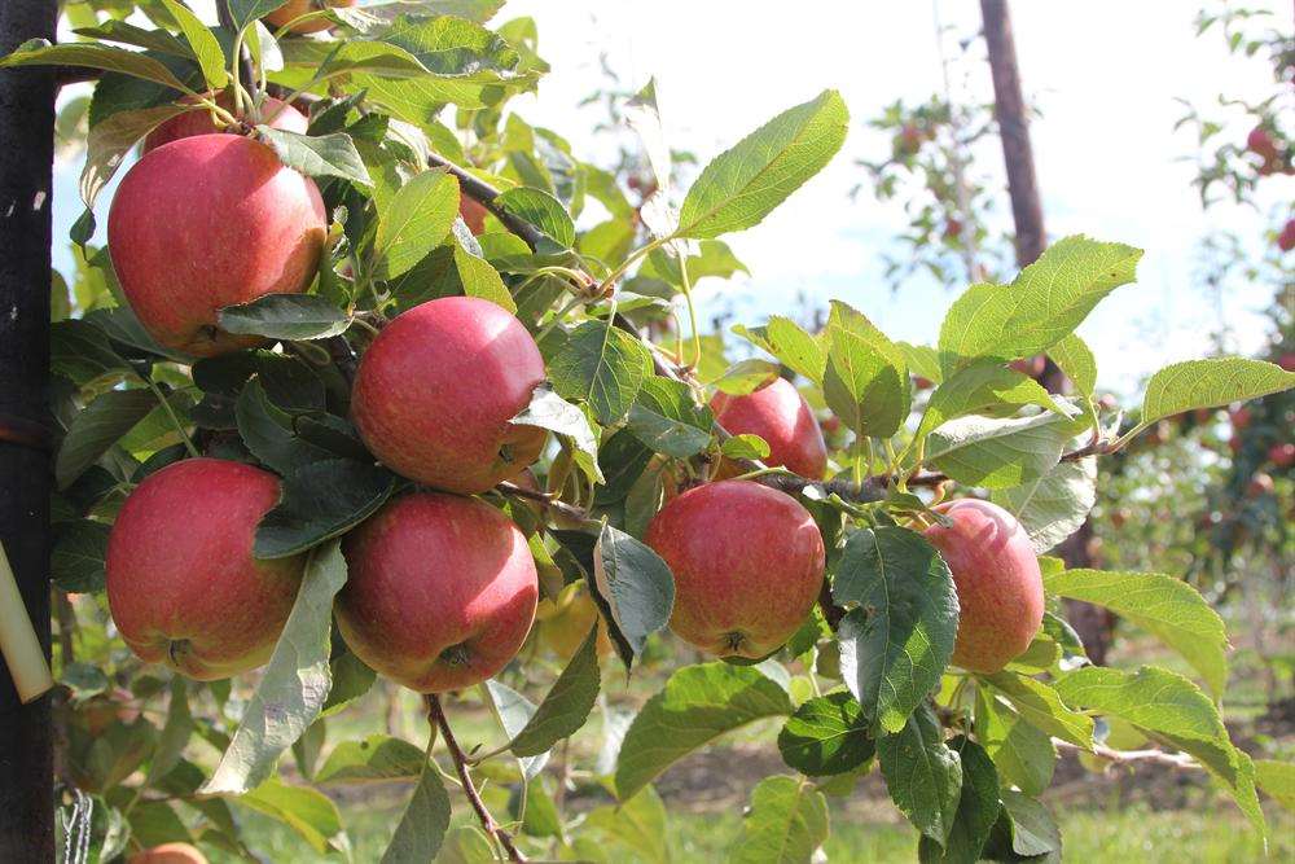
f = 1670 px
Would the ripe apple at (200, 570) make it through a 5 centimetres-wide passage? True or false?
False.

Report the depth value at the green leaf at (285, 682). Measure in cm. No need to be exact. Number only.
52

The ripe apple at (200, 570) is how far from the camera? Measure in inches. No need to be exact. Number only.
21

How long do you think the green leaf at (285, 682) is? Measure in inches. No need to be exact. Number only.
3

